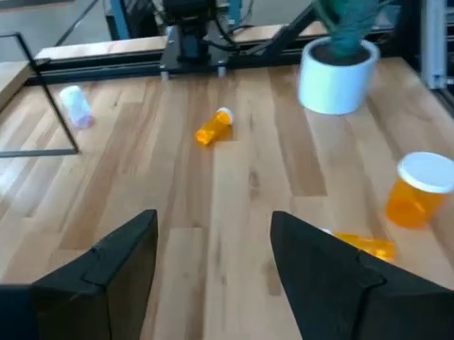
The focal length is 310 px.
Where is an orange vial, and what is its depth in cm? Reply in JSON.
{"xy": [430, 175], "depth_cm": 27.0}
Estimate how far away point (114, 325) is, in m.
0.062
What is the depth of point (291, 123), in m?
0.450
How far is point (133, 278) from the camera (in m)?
0.073
